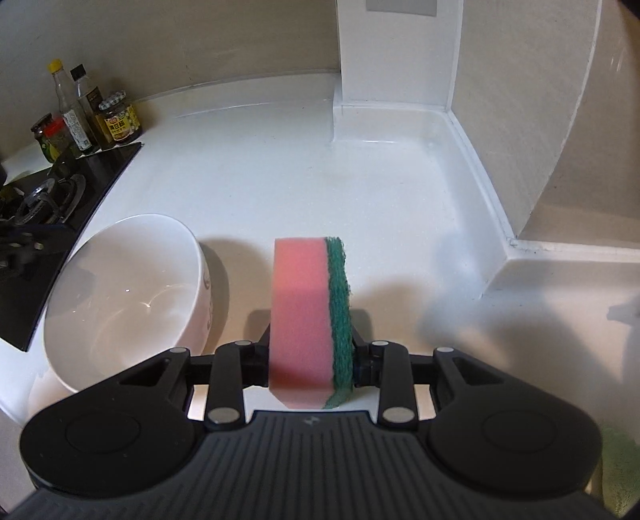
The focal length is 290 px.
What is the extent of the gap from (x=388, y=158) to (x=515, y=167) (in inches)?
7.49

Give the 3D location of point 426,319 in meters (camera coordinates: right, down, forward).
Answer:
(0.095, 0.050, 0.227)

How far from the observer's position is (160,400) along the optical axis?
56 millimetres

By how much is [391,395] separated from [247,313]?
7.69 inches

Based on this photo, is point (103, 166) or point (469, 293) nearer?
point (469, 293)

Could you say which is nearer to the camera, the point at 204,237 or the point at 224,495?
the point at 224,495

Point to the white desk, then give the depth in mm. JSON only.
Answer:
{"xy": [280, 168], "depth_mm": 363}

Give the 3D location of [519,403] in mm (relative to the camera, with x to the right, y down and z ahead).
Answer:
(49, 34, 51)

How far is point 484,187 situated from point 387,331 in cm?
16.0

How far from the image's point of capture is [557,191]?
0.149 metres

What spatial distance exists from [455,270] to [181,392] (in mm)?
249

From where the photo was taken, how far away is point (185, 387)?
74 mm

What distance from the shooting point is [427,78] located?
30.4cm

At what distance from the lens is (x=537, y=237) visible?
187 millimetres

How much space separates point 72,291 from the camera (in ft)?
0.637

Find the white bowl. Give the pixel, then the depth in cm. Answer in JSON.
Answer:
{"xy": [120, 288], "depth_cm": 22.8}

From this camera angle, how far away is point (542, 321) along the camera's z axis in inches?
8.19

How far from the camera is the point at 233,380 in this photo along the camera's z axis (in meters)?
0.071

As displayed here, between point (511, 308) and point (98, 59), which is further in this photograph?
point (98, 59)

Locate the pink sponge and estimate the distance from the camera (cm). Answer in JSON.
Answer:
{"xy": [304, 320], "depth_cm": 11.2}
